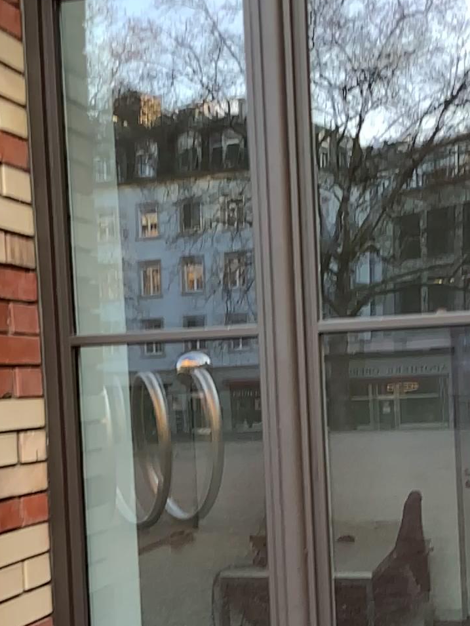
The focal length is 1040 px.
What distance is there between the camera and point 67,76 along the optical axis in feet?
8.54

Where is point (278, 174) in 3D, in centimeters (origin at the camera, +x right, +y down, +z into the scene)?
(9, -28, 219)

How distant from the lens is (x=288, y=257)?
2.18 m

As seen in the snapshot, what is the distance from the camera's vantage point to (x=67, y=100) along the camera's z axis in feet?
8.53

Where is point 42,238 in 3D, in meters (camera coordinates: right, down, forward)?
(-0.42, -0.16, 2.38)

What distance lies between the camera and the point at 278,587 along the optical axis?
7.03ft

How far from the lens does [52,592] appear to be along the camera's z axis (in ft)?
7.51

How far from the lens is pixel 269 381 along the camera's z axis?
7.20 feet

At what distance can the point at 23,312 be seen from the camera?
221cm

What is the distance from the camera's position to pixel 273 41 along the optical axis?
2.20 meters

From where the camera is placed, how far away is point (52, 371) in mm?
2379
